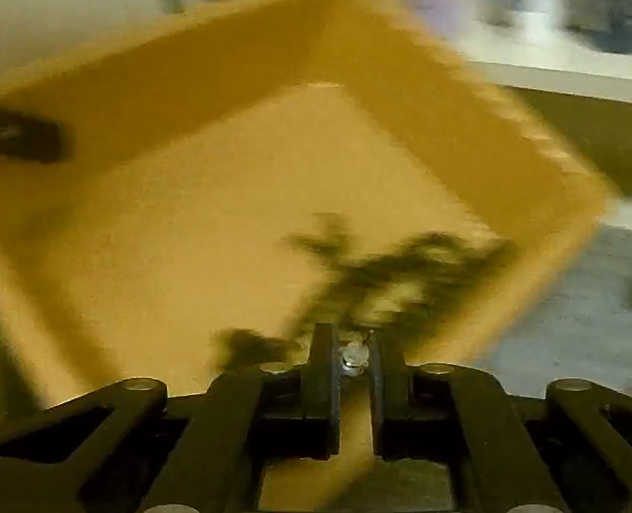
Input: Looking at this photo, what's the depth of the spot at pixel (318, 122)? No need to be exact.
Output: About 35 cm
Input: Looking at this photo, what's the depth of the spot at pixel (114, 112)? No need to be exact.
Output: About 28 cm
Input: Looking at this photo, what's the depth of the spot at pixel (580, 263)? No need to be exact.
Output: About 31 cm
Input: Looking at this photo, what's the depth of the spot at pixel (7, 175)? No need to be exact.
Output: About 25 cm
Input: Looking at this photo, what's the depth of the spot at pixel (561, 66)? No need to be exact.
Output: About 30 cm
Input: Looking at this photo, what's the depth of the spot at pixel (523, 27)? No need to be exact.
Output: About 34 cm
